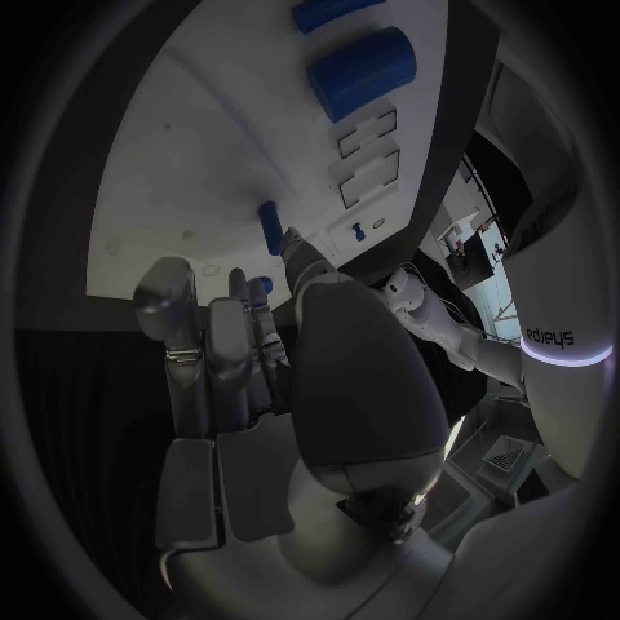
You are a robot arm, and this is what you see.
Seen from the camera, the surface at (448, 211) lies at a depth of 42.2 in.
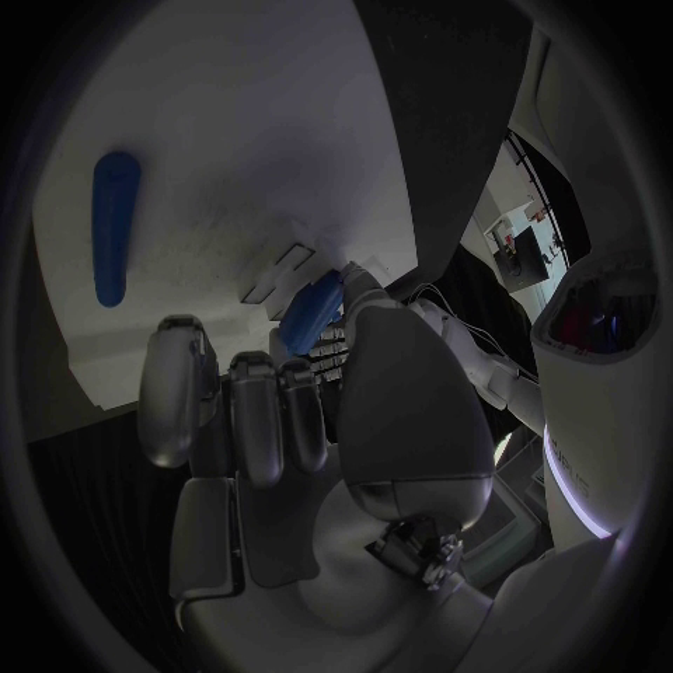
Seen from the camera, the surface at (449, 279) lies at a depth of 45.5 in.
